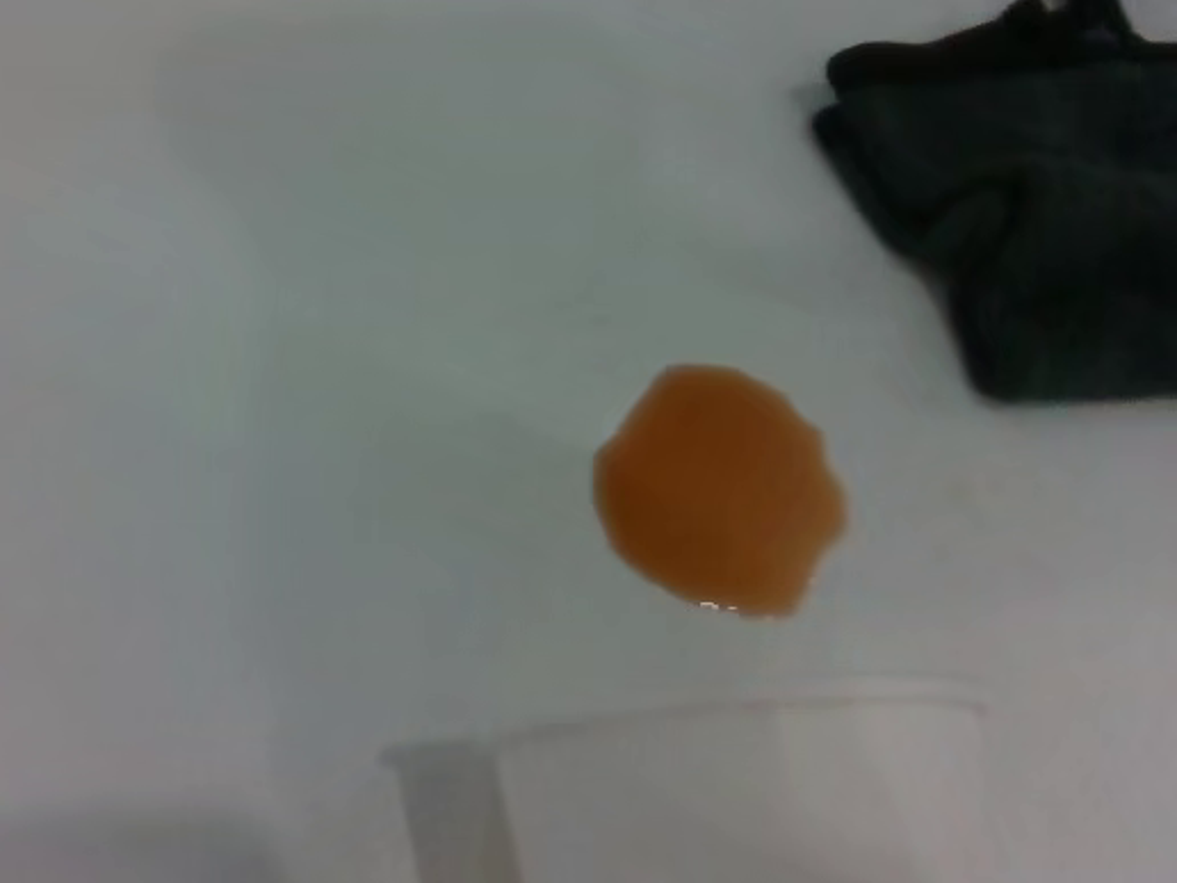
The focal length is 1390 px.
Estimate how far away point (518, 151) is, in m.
0.299
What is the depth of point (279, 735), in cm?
23.3
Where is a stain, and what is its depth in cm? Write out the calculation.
Position in the image: (717, 496)
Edges: (620, 429), (824, 551)
Apparent size = sqrt((824 - 620)^2 + (551 - 429)^2) = 238 px
Physical size: about 4.5 cm
Distance from the camera = focal length * physical size / apparent size = 1390 * 4.5 / 238 = 26.3 cm
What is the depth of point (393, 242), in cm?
28.3
